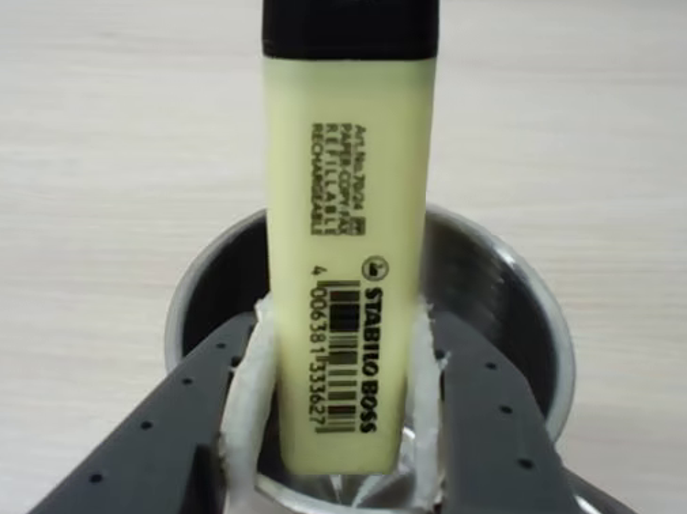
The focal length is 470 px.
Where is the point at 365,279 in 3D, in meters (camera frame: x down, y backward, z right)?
(0.005, -0.104, 0.005)

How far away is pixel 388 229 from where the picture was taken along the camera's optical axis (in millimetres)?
101

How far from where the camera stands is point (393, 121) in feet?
0.309

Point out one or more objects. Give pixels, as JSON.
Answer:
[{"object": "yellow pen", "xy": [347, 244]}, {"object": "silver cup", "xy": [520, 305]}]

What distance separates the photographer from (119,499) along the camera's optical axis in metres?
0.060

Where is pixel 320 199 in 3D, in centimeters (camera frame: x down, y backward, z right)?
(-1.2, -9.7, -0.5)

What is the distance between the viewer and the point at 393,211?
100 mm

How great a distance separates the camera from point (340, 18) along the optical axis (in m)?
0.088

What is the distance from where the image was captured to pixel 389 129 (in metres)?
0.095

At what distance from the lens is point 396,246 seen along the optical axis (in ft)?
0.336

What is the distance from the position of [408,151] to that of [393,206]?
0.011 meters

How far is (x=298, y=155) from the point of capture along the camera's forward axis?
0.094 m
